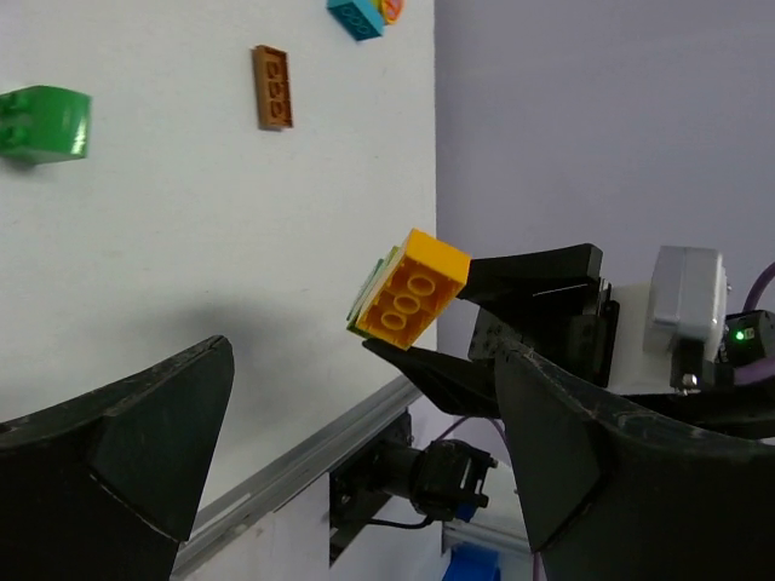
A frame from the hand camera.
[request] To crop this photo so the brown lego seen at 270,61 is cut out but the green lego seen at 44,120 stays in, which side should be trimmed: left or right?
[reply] right
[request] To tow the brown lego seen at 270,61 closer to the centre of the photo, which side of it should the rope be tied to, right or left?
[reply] right
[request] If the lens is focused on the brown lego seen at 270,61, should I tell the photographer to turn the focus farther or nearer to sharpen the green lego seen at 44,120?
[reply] nearer
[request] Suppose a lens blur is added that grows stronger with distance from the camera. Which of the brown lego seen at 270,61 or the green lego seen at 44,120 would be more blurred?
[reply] the brown lego
